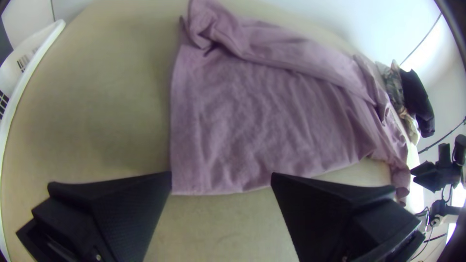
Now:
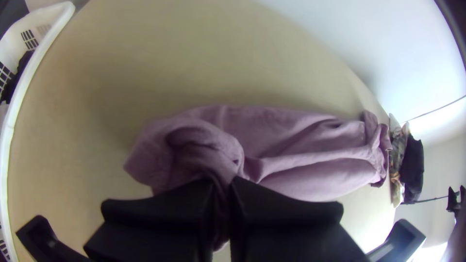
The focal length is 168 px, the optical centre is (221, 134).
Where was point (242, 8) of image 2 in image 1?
out of view
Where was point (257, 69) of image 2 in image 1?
hidden
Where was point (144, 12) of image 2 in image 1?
[121, 11]
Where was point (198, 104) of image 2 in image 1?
[170, 45]
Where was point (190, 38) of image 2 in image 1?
[159, 15]
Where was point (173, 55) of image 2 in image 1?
[147, 26]
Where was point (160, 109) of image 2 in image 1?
[139, 53]
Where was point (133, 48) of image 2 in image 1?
[115, 29]
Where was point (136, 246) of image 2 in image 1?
on the gripper
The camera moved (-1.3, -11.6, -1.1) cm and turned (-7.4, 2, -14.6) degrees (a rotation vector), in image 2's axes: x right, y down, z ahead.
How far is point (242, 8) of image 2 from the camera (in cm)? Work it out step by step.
Same point in image 1: out of view, so can't triangulate
Estimated depth ≈ 24.6 cm
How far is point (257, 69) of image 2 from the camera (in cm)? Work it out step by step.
Same point in image 1: hidden, so can't triangulate
Estimated depth ≈ 21.7 cm
